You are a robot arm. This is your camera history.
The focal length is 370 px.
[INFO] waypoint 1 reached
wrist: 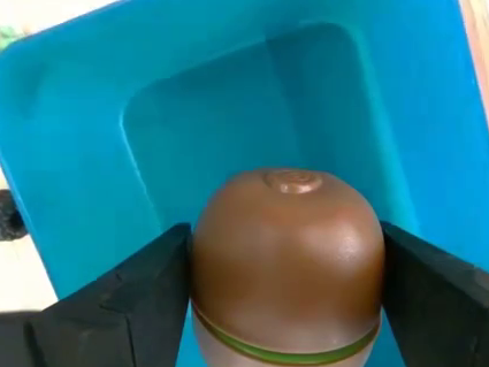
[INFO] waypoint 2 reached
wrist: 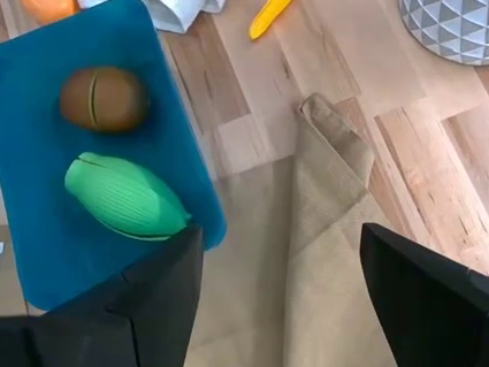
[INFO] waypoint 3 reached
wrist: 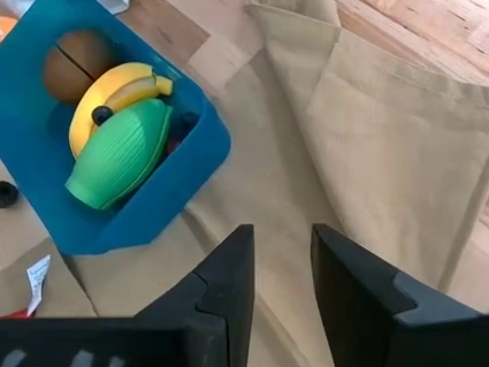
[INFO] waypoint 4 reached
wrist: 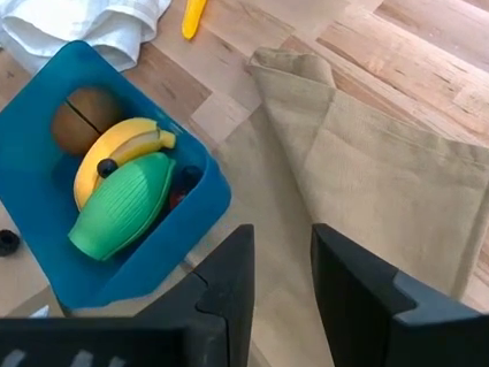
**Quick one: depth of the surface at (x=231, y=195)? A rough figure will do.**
Roughly 0.29 metres from the viewpoint.

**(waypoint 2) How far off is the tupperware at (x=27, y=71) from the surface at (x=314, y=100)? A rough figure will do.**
It comes to 0.22 metres.

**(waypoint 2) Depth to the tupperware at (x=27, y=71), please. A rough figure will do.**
It's 0.28 metres away.

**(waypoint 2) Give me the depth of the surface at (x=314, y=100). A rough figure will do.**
Estimated at 0.29 metres.

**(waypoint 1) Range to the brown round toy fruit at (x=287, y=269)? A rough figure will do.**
Roughly 0.08 metres.

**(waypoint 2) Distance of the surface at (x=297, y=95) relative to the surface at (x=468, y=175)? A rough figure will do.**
Estimated: 0.15 metres.

